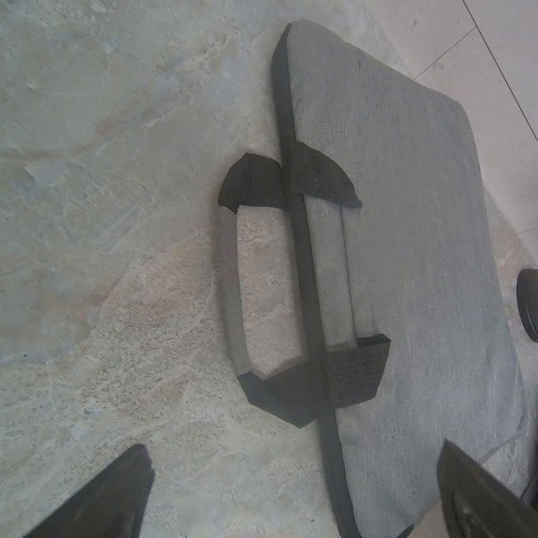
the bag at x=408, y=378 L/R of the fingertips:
right
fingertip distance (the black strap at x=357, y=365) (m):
0.121
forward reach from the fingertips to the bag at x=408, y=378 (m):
0.115
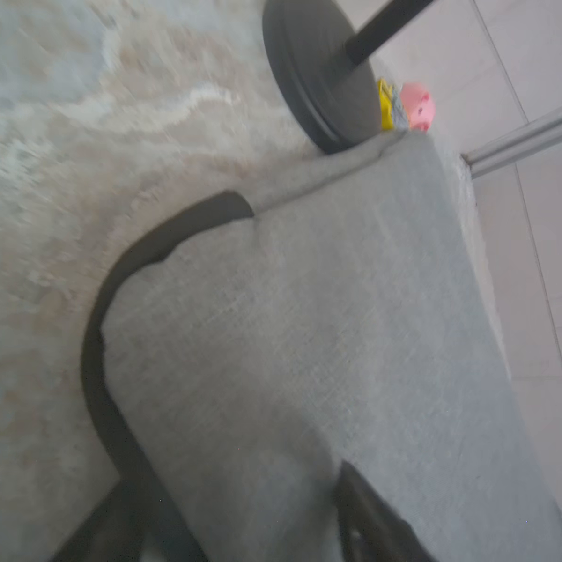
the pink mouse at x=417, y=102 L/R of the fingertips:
right
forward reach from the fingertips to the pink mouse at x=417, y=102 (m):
0.262
